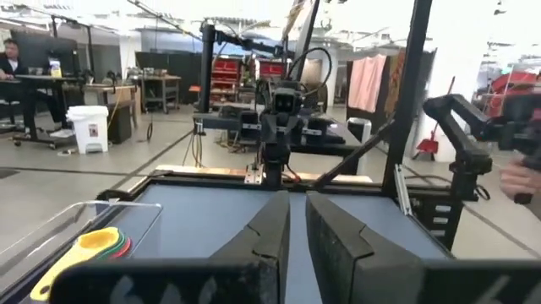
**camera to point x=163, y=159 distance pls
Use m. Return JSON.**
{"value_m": 3.56}

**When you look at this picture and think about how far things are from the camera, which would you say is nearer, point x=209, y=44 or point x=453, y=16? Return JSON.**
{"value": "point x=209, y=44"}

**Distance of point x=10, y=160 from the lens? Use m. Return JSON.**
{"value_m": 3.17}

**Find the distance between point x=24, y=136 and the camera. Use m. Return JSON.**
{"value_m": 3.72}

